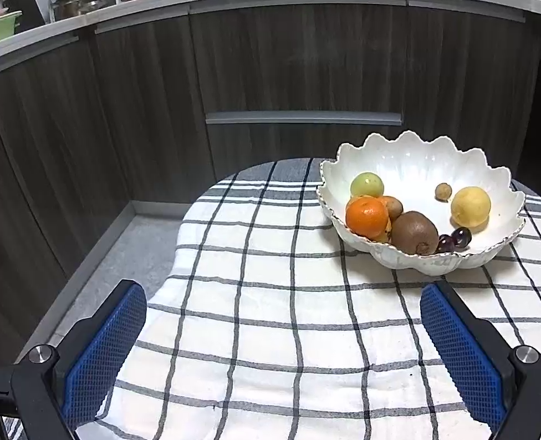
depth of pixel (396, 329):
0.32 metres
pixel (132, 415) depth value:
0.26 metres
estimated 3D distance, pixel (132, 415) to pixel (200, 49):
0.90 metres
